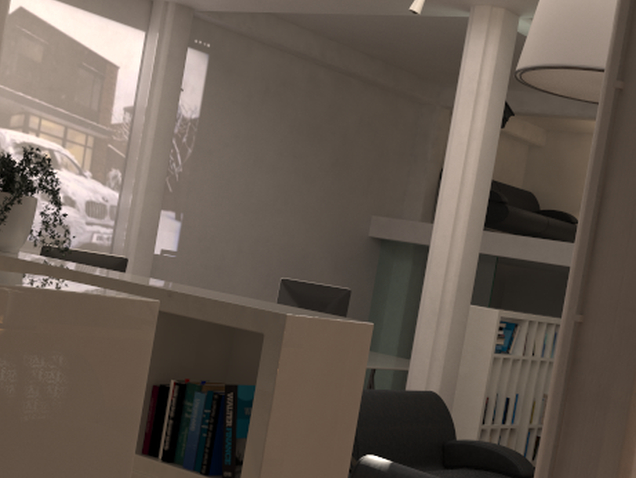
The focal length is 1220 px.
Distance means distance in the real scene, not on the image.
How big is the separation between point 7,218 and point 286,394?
6.35 ft

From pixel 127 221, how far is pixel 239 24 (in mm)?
3144

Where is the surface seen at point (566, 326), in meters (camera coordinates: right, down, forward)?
(1.01, 0.36, 4.94)

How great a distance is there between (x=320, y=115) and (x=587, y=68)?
1092 centimetres

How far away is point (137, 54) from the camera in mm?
15729

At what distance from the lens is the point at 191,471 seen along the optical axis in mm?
4493

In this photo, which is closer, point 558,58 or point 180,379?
point 180,379

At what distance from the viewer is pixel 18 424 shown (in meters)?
3.43

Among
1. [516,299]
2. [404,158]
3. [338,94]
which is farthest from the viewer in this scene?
[516,299]

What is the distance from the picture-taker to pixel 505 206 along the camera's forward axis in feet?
66.8

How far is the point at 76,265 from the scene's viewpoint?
17.9 feet

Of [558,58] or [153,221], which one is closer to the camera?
[558,58]

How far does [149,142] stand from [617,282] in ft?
37.4

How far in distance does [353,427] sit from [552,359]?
1012 cm

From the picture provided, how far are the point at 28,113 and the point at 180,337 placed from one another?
405 inches

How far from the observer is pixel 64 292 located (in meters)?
3.50

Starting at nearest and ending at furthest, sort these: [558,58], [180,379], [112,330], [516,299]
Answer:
[112,330] → [180,379] → [558,58] → [516,299]

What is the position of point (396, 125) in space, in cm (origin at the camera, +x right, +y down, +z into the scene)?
(131, -188, 2037)

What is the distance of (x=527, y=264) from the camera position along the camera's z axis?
2069 cm

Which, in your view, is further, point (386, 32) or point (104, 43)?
point (386, 32)

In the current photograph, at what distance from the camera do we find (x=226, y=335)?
16.4 feet

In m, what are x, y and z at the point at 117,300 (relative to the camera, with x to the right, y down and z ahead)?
(-0.59, 0.18, 3.66)

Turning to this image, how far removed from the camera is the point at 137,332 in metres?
3.74
